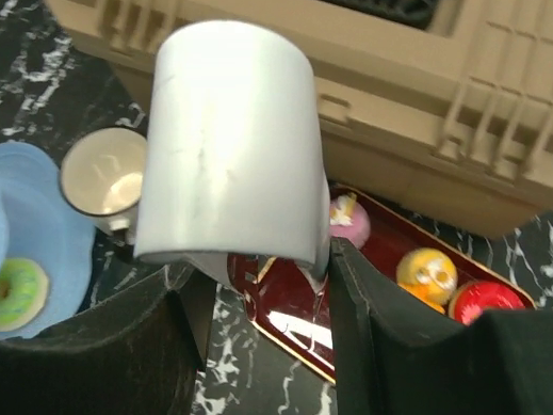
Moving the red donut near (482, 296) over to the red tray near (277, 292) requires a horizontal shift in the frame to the left.
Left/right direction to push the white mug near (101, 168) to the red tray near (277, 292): right.
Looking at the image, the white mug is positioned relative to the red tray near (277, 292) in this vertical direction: up.
